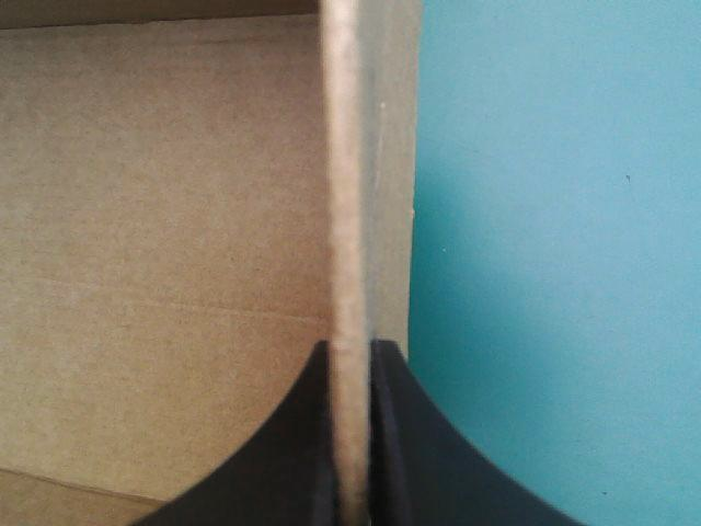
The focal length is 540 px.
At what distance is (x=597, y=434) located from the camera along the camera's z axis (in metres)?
0.245

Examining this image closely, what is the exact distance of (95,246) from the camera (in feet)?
0.569

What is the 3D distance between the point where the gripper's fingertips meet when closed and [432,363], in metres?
0.153

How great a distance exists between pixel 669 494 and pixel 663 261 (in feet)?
0.331

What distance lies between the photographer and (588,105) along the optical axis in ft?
0.859

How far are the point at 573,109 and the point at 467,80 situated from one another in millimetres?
53

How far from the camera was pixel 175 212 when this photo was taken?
168 millimetres

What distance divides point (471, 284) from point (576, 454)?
88 millimetres

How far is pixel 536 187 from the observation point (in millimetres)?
264

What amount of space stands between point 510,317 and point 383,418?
0.615 feet

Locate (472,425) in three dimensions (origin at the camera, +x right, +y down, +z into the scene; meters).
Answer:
(0.059, 0.090, 0.259)

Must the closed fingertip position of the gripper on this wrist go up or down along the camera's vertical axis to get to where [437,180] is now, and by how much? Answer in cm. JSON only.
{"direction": "up", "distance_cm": 6.1}

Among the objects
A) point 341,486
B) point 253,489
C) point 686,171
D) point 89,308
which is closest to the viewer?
point 253,489

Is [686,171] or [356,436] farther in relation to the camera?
[686,171]

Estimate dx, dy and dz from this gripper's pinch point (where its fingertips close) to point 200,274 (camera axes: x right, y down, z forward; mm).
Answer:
(-48, -21, 47)

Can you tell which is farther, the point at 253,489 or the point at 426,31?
the point at 426,31

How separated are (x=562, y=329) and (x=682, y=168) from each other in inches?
3.58

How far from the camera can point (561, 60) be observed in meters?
0.268

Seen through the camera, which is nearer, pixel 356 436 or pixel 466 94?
pixel 356 436

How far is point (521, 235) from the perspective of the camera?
0.263 metres

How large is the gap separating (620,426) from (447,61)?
0.193 m

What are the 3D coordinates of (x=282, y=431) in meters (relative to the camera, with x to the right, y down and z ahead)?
(-0.010, 0.029, 0.082)

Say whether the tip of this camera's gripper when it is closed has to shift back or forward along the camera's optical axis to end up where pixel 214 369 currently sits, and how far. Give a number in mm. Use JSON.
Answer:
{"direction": "forward", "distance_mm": 50}

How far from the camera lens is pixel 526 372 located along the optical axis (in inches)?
10.06

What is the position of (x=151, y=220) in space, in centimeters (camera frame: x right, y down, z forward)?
(-6.2, -0.5, 16.9)

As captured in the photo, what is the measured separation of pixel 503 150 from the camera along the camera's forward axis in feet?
0.885

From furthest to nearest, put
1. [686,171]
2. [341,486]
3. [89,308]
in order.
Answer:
[686,171]
[89,308]
[341,486]
